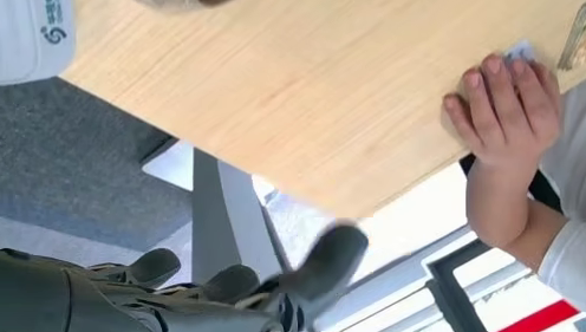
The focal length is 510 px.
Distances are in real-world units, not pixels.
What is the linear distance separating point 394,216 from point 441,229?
1.946 feet

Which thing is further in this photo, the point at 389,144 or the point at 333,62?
the point at 389,144

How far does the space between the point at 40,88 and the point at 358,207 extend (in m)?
0.939

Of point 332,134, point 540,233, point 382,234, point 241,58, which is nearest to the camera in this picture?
point 241,58

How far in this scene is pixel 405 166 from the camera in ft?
1.908

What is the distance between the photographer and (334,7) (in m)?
0.348

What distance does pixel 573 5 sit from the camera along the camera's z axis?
463 mm

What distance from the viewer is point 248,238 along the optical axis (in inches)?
55.50

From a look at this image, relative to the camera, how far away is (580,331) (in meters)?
3.259

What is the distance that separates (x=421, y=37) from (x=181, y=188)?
1.457 meters

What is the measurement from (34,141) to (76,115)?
0.142 meters

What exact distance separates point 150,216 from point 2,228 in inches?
19.81

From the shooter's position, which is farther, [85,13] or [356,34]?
[356,34]

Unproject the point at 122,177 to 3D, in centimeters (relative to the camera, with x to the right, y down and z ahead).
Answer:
(-55.1, 3.8, 159.0)

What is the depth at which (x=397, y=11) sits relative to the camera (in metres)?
0.377

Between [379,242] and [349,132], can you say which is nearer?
[349,132]

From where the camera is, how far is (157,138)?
1.516 metres

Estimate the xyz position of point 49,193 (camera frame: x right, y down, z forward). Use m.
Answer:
(-0.760, 0.085, 1.507)

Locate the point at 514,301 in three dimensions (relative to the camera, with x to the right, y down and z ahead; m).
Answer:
(1.518, 0.942, 3.714)

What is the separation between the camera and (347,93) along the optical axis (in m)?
0.432

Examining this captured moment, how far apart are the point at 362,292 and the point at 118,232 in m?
2.103

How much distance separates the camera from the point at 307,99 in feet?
1.360

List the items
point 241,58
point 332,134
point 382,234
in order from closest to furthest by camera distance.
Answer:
point 241,58 → point 332,134 → point 382,234
